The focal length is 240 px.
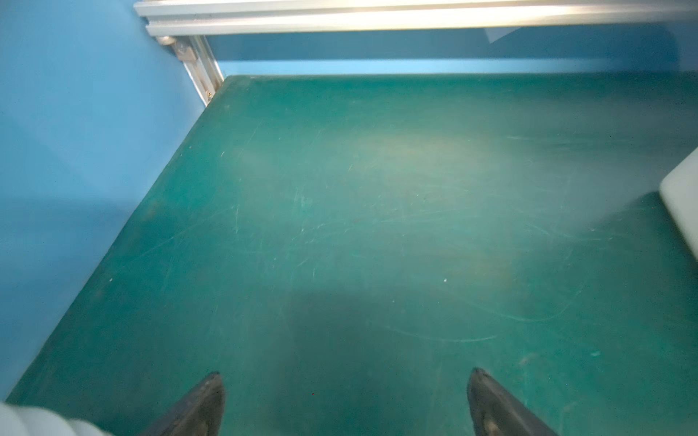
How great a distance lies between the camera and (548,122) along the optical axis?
0.260 meters

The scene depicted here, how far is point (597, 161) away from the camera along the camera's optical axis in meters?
0.226

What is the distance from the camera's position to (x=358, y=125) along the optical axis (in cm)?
28.2

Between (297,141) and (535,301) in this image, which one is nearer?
(535,301)

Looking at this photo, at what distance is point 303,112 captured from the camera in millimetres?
304

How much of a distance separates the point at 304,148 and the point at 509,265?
217mm

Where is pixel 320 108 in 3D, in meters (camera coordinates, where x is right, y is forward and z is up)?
(-0.031, 0.305, 0.142)

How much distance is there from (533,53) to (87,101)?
518 millimetres

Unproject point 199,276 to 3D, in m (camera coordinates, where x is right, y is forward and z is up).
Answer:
(-0.119, 0.200, -0.035)

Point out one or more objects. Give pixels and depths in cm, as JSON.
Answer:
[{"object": "metal rail", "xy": [377, 18], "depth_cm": 26.2}]

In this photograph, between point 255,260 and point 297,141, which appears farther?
point 297,141

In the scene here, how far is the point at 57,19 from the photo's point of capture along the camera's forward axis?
0.750 feet

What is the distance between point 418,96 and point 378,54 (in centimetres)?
9.0

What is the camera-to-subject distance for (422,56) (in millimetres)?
328

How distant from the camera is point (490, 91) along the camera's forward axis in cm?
29.6

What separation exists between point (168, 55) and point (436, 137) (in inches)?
14.51

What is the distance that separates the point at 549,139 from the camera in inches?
9.72
